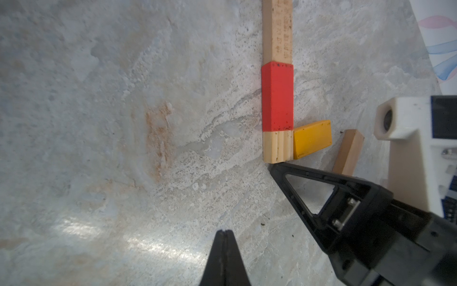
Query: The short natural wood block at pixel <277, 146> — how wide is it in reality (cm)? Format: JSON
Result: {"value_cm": 3.2}
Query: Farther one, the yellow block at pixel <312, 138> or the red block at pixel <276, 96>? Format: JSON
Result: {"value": "yellow block"}
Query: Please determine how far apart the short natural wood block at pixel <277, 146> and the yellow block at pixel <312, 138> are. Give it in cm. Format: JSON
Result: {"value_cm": 5.1}
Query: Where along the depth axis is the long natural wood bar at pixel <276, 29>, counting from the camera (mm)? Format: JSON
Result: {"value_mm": 147}
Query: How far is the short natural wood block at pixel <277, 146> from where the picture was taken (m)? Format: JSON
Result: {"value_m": 0.158}
